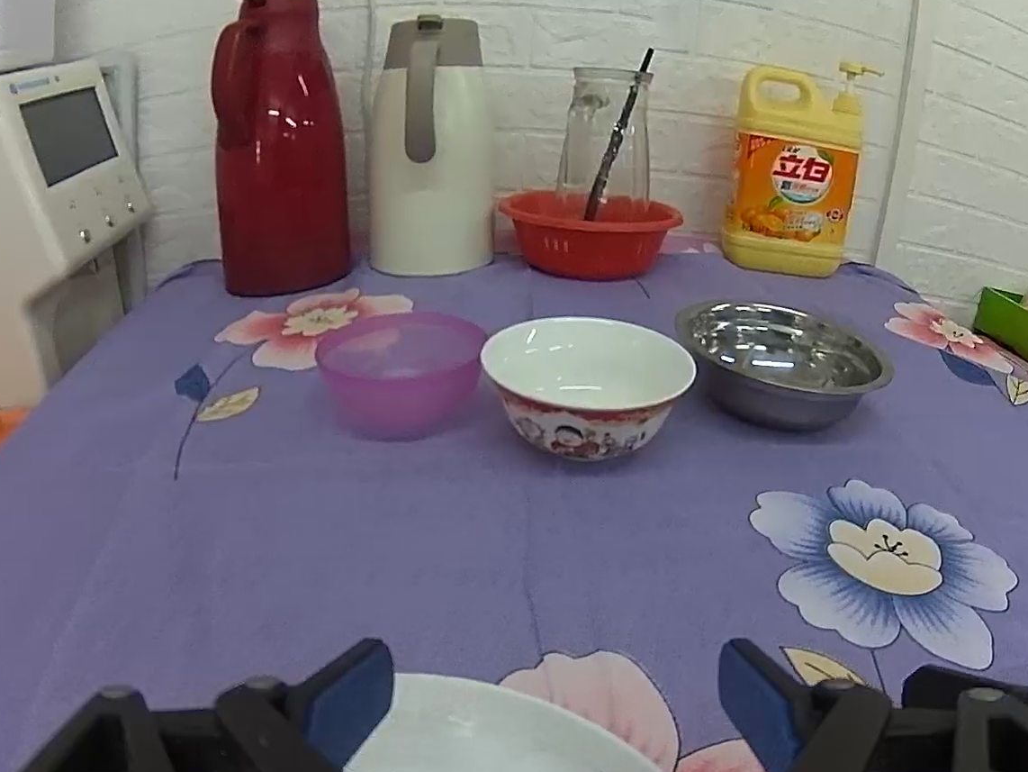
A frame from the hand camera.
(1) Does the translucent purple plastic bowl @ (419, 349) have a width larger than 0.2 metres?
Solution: Nope
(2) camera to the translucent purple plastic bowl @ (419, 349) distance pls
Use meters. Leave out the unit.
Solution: 0.414
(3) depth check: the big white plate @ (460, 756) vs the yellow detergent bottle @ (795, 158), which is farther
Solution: yellow detergent bottle
